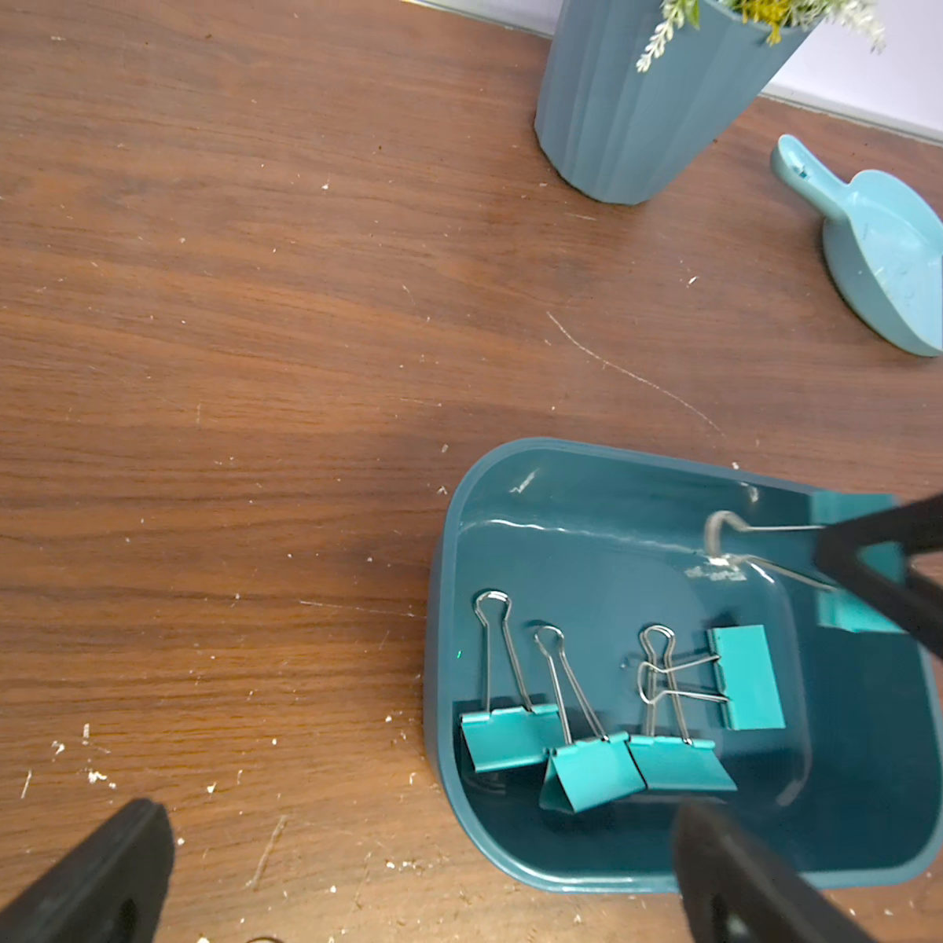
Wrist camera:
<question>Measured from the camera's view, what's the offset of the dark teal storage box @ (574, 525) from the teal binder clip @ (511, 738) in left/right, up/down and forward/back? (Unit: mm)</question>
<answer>Right 45 millimeters, up 91 millimeters, forward 51 millimeters.</answer>
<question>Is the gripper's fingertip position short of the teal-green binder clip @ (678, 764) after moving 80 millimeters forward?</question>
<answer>Yes.</answer>
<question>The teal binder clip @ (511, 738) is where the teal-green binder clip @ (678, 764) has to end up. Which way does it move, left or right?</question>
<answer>Left.</answer>
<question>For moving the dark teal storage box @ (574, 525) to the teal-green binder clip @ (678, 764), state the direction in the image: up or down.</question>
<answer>Down.</answer>
